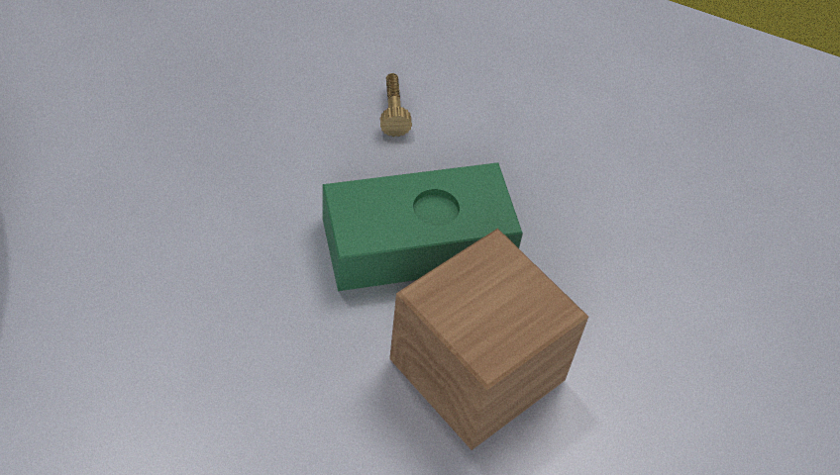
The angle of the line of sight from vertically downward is 37°.
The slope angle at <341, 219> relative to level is 0°.
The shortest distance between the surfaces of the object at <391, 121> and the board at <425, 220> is 0.03 m.
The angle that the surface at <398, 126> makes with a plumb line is 0°.
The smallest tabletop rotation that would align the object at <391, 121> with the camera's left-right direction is 86°.
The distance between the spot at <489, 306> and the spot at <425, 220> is 0.06 m.
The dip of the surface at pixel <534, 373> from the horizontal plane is 90°.
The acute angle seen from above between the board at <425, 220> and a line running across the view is 13°.
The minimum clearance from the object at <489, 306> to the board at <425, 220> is 0.01 m.
